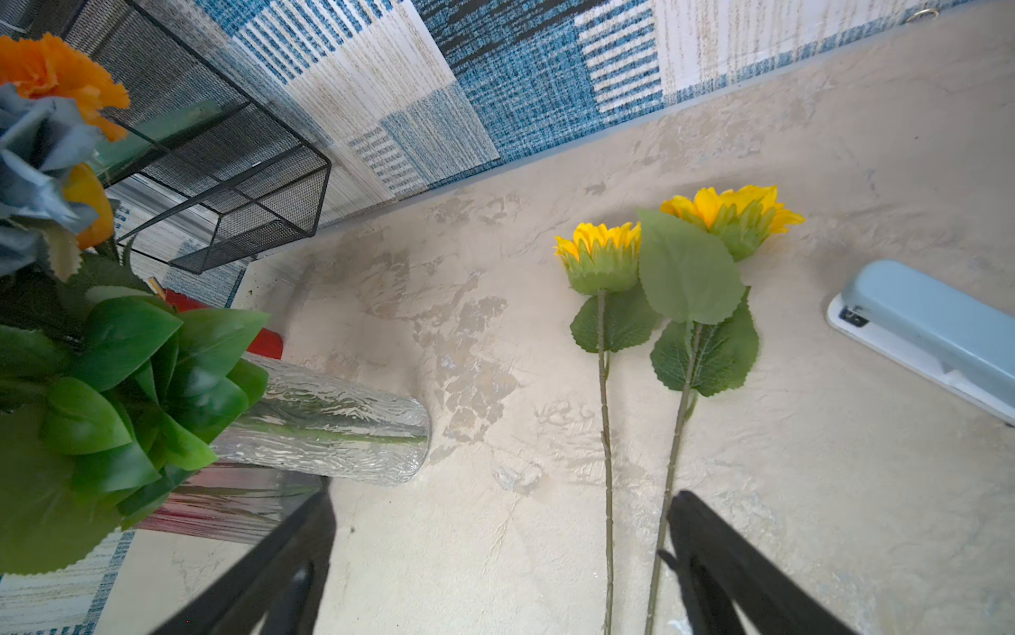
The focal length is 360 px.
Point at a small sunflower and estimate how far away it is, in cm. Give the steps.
Location: (600, 254)
Endpoints: (561, 259), (637, 258)
Size in the image = √((637 - 561)² + (259 - 258)²) = 76 px
Actual size ≈ 6.1 cm
Distance = focal length × actual size / size in the image = 360 × 6.1 / 76 = 28.9 cm
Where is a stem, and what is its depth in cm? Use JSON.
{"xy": [695, 340], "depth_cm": 26.6}
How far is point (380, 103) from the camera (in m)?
0.456
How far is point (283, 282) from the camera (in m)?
0.650
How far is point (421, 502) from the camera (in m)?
0.344
